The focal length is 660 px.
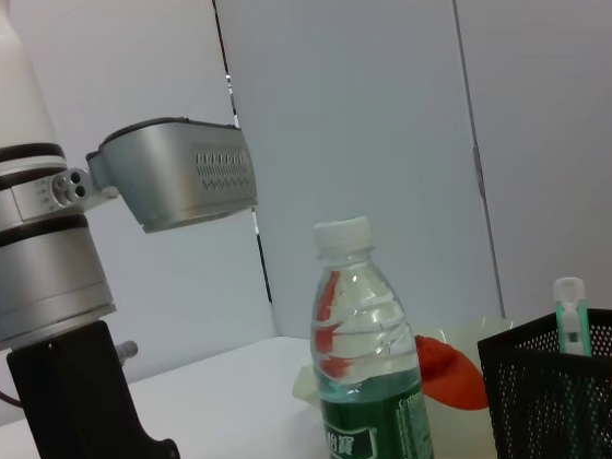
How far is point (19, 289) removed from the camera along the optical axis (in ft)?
0.99

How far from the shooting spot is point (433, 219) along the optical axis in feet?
2.20

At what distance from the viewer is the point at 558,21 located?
1.731 feet

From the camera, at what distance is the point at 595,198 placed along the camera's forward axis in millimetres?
532

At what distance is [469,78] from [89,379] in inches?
17.24

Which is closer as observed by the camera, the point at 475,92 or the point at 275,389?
the point at 475,92

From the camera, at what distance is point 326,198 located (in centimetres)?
80.1

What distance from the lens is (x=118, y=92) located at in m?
0.84

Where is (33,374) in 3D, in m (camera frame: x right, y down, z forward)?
(-0.125, 0.067, 0.308)

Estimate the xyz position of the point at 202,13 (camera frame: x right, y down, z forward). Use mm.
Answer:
(-139, -290, 901)

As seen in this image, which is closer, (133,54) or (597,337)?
(597,337)

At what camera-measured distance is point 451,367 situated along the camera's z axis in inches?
18.82

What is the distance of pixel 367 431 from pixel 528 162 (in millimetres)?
320

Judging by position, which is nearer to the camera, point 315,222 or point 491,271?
point 491,271

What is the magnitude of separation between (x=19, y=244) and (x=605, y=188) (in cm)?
42.9

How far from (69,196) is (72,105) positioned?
0.54m

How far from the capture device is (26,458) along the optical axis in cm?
61.3
